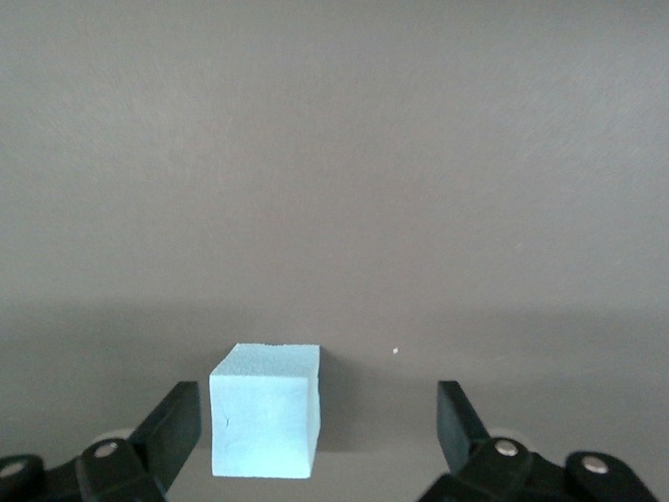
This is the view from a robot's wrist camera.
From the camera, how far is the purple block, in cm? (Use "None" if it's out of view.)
None
